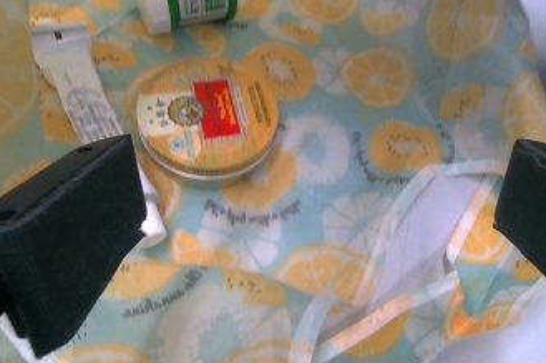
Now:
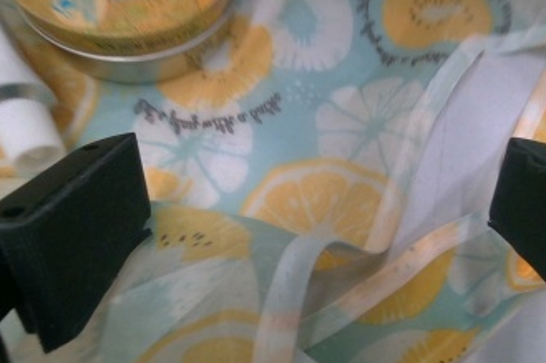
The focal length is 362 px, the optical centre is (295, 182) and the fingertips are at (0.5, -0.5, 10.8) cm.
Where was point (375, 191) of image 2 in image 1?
[360, 267]
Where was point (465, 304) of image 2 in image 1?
[415, 349]
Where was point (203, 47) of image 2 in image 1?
[253, 169]
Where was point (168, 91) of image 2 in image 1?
[226, 195]
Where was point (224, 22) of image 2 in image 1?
[268, 153]
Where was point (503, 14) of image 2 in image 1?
[449, 150]
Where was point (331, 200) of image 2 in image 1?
[332, 273]
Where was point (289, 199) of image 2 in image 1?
[304, 272]
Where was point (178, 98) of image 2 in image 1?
[233, 200]
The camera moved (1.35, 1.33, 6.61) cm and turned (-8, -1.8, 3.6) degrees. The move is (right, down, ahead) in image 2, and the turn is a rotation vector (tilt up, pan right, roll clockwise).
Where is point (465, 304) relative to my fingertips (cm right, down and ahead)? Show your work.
In image 1: (415, 349)
Lens distortion: small
Corrected for the turn = (415, 349) rotated by (8, 1.8, -3.6) degrees = (430, 285)
Disparity in x = 430 - 465 = -35 px
Pixels from centre = 430 - 295 = 135 px
Depth = (focal length × move right - pixels from centre × move ahead) / disparity = (362 × 1.35 - 135 × 6.61) / (-35) = (488.7 - 892.35) / (-35) = -403.65 / (-35) = 11.5 cm
Right of the camera = (x - centre x) × depth / focal length = (465 - 295) × 11.5 / 362 = 5.4 cm
Down from the camera = (y - centre y) × depth / focal length = (304 - 182) × 11.5 / 362 = 3.9 cm
From the fingertips = (right, down, depth) - fingertips = (5.4, 3.9, 11.5) - (0.5, -0.5, 10.8) = (4.9, 4.4, 0.7) cm
Between the fingers? no
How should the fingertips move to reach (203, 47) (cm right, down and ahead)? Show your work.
In image 1: (253, 169)
Lens distortion: small
Corrected for the turn = (253, 169) rotated by (8, 1.8, -3.6) degrees = (262, 120)
Disparity in y = 120 - 47 = 73 px
Pixels from centre = 120 - 182 = -62 px
Depth = (focal length × move down - pixels from centre × move ahead) / disparity = (362 × 1.33 - (-62) × 6.61) / 73 = (481.46 - (-409.82)) / 73 = 891.28 / 73 = 12.2 cm
Right of the camera = (x - centre x) × depth / focal length = (203 - 295) × 12.2 / 362 = -3.1 cm
Down from the camera = (y - centre y) × depth / focal length = (47 - 182) × 12.2 / 362 = -4.5 cm
From the fingertips = (right, down, depth) - fingertips = (-3.1, -4.5, 12.2) - (0.5, -0.5, 10.8) = (-3.6, -4.0, 1.4) cm
Between the fingers? no
